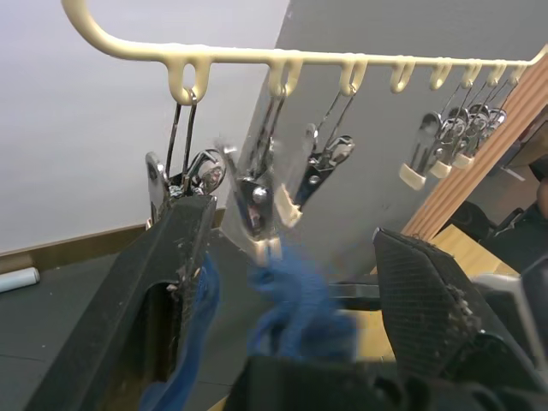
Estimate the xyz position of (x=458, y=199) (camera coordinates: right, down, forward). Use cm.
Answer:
(32.3, -1.0, 58.2)

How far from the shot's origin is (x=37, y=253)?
0.823 metres

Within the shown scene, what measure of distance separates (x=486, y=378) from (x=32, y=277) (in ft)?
3.294

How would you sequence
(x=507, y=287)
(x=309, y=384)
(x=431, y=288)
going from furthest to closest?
1. (x=507, y=287)
2. (x=431, y=288)
3. (x=309, y=384)

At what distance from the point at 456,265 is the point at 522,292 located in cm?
9.5

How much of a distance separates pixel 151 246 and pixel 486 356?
0.071 meters

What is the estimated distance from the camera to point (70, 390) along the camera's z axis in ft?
0.182

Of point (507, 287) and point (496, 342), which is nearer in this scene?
point (496, 342)

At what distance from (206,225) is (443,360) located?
60 mm

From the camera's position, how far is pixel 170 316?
0.067 m

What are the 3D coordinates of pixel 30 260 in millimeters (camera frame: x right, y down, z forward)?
(-602, 136, 823)

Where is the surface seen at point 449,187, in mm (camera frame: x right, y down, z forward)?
(282, -30, 535)

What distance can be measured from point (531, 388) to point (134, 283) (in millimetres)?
76

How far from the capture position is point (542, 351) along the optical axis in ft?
0.420

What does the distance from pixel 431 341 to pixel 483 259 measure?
0.490m

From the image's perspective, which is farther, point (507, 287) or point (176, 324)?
point (507, 287)

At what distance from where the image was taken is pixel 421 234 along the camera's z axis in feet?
1.899

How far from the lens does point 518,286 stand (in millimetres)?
149

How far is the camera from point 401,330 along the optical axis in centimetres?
8.3

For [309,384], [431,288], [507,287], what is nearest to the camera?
[309,384]

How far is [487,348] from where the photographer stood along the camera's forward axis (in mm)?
64

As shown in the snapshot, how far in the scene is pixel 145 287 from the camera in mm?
62
